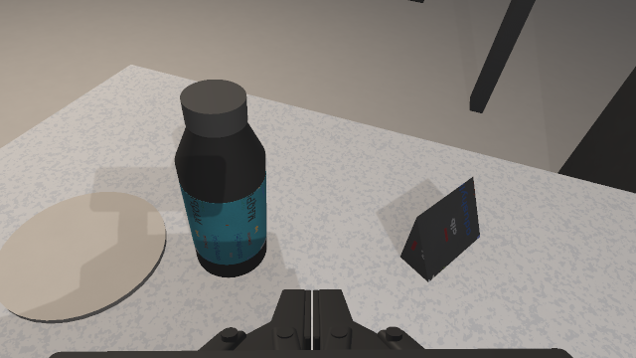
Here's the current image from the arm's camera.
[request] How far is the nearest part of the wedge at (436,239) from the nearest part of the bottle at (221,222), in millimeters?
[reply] about 93 millimetres
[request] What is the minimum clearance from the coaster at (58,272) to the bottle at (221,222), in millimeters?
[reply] about 21 millimetres
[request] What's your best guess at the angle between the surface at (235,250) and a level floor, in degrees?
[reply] about 90°
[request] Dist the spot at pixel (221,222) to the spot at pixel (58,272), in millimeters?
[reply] about 114 millimetres
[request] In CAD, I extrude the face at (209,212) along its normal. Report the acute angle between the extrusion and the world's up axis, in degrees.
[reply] about 90°
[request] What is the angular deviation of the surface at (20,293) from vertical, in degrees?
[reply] about 90°
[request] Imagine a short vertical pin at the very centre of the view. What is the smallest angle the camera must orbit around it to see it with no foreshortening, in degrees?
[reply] about 44°
